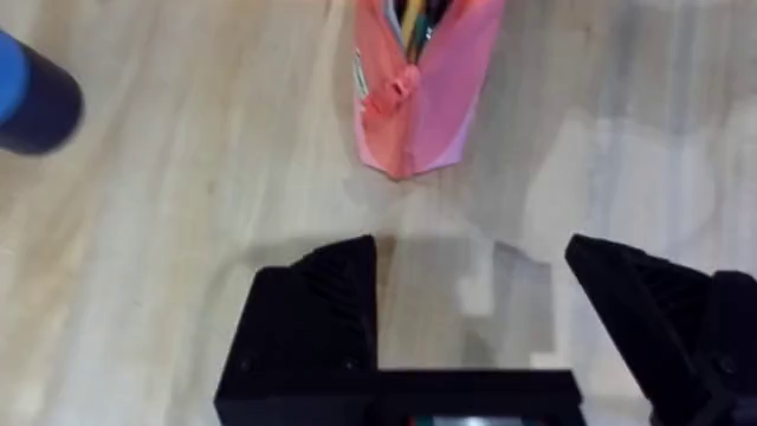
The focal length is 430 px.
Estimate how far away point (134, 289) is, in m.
0.320
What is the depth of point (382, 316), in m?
0.318
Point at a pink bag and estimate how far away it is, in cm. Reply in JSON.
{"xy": [416, 99], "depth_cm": 25.0}
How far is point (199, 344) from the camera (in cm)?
31.5
